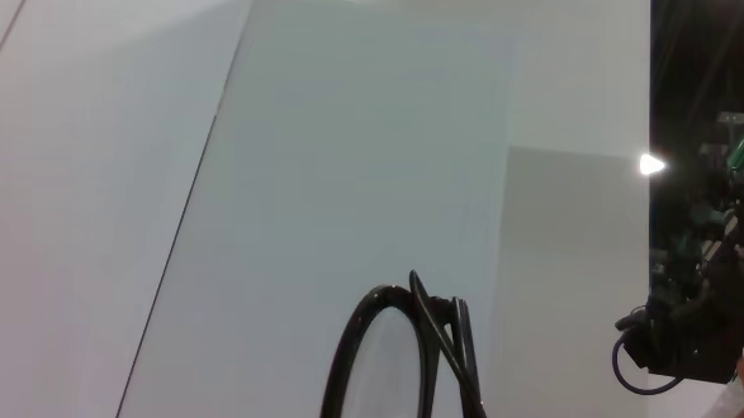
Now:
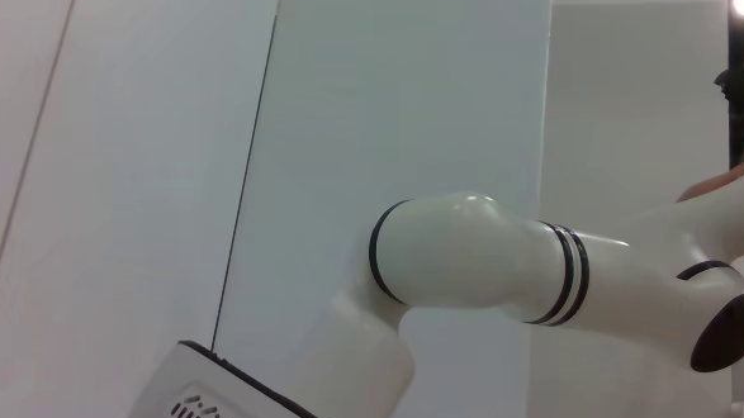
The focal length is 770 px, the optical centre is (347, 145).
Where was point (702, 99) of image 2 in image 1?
[623, 255]
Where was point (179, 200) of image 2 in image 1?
[75, 319]
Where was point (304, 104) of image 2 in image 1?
[235, 217]
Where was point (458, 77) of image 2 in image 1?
[407, 207]
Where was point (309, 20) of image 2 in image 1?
[251, 126]
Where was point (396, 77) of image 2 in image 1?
[340, 199]
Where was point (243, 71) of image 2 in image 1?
[172, 173]
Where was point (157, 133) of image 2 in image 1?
[63, 235]
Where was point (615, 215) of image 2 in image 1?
[532, 369]
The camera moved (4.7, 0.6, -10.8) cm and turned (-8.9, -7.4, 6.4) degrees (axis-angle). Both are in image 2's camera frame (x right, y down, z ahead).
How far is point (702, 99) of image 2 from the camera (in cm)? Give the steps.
In image 1: (623, 255)
Lens distortion: small
Without the rotation = (623, 255) rotated by (8.9, 7.4, -6.4) degrees = (743, 99)
Shift in x = 743 − 702 = 41 px
Pixels from centre = 743 − 347 = 396 px
Depth = (focal length × move right − pixels from centre × move ahead) / shift = (770 × 4.7 − 396 × (-10.8)) / 41 = (3619 − (-4276.8)) / 41 = 7895.8 / 41 = 192.6 cm
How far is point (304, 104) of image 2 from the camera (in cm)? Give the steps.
In image 1: (235, 217)
Lens distortion: small
Without the rotation = (235, 217) rotated by (8.9, 7.4, -6.4) degrees = (337, 103)
Shift in x = 337 − 304 = 33 px
Pixels from centre = 337 − 347 = -10 px
Depth = (focal length × move right − pixels from centre × move ahead) / shift = (770 × 4.7 − (-10) × (-10.8)) / 33 = (3619 − 108) / 33 = 3511 / 33 = 106.4 cm
